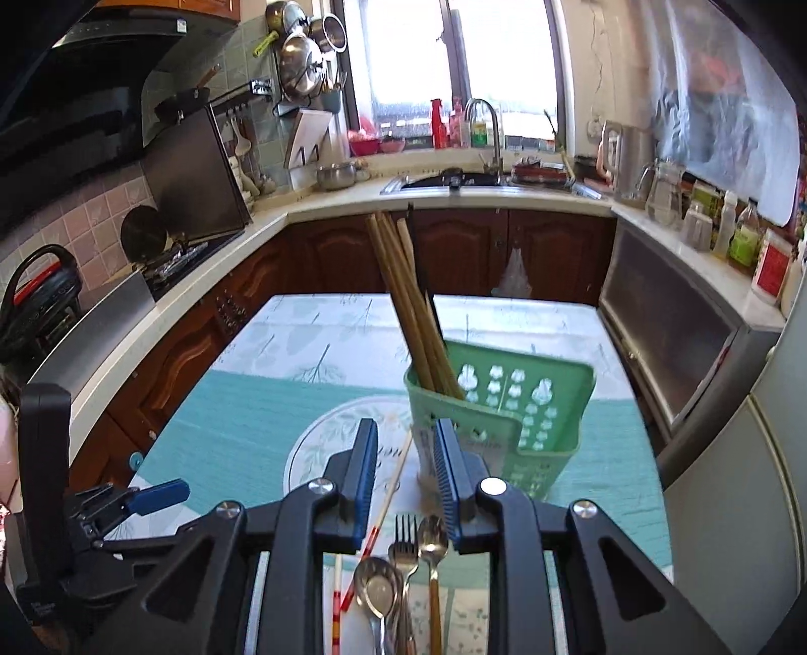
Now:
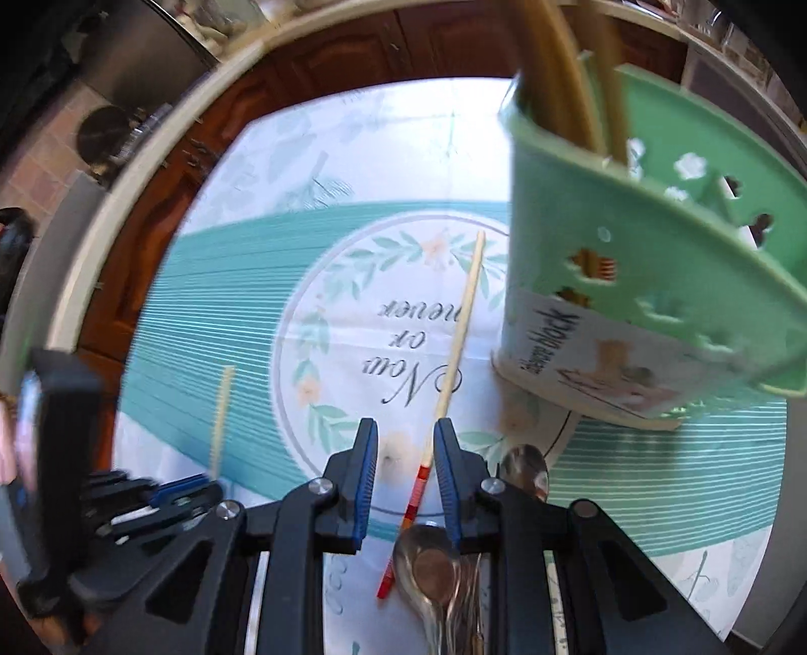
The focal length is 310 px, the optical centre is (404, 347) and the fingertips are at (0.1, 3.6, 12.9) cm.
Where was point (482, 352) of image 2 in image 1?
[412, 472]
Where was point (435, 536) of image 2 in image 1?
[381, 567]
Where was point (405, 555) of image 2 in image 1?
[362, 578]
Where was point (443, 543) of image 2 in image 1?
[385, 570]
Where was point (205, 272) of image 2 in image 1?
[233, 403]
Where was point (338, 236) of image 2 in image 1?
[335, 404]
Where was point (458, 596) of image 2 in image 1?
[395, 609]
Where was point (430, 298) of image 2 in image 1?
[386, 444]
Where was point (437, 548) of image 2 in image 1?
[382, 576]
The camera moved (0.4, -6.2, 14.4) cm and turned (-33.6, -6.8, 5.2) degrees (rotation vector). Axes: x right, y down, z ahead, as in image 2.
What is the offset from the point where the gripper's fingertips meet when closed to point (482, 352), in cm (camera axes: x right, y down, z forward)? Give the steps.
Match in image 1: (412, 472)
Lens distortion: too large to triangulate
Depth by eye ≈ 17.4 cm
Right of the camera = (x - centre x) * depth / focal length = (482 - 404) * 17.4 / 310 = 4.4 cm
Down from the camera = (y - centre y) * depth / focal length = (352 - 347) * 17.4 / 310 = 0.3 cm
From the fingertips = (right, down, depth) - fingertips = (4.4, 0.3, 17.4) - (0.1, 3.6, 12.9) = (4.3, -3.3, 4.5) cm
Between the fingers? no
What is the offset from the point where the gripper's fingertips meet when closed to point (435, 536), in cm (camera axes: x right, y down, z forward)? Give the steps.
Match in image 1: (381, 567)
Lens distortion: too large to triangulate
Depth by eye ≈ 14.1 cm
Right of the camera ≈ 1.6 cm
Down from the camera ≈ 10.0 cm
From the fingertips = (right, down, depth) - fingertips = (1.6, 10.0, 14.1) - (0.1, 3.6, 12.9) = (1.5, 6.4, 1.2) cm
Between the fingers? no
